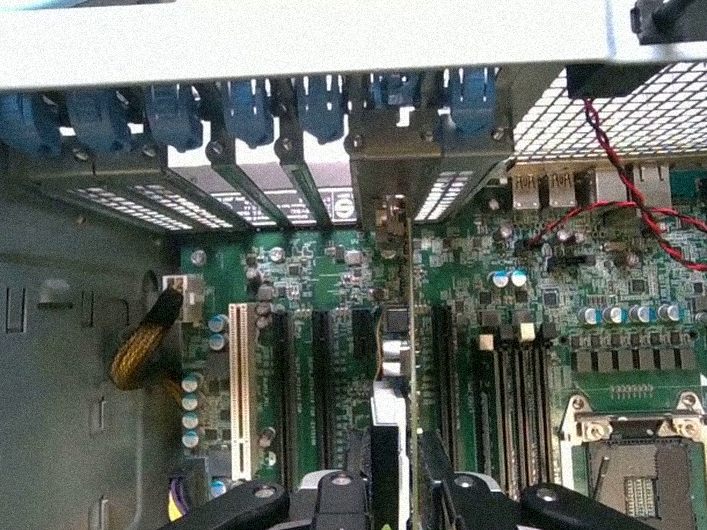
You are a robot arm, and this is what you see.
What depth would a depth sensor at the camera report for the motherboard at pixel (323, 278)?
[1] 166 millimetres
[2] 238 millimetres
[2] 238 millimetres

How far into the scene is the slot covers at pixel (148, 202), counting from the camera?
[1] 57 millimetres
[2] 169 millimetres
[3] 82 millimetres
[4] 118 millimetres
[2] 169 millimetres

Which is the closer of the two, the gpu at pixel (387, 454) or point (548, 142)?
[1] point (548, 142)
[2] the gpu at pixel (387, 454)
[2] the gpu at pixel (387, 454)

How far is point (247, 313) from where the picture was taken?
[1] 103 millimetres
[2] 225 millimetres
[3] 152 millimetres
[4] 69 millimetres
[2] 225 millimetres

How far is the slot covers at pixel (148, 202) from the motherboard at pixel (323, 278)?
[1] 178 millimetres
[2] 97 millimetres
[2] 97 millimetres

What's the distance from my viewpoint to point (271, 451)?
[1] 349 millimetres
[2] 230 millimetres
[2] 230 millimetres

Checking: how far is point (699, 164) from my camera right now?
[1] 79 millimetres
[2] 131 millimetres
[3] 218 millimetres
[3] 218 millimetres

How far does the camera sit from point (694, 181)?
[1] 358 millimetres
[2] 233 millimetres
[2] 233 millimetres

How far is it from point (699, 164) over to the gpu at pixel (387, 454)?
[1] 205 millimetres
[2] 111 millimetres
[1] 205 millimetres

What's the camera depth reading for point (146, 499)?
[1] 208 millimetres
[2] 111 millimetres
[1] 208 millimetres

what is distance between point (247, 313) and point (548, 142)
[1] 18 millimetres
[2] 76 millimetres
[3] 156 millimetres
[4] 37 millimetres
[3] 156 millimetres

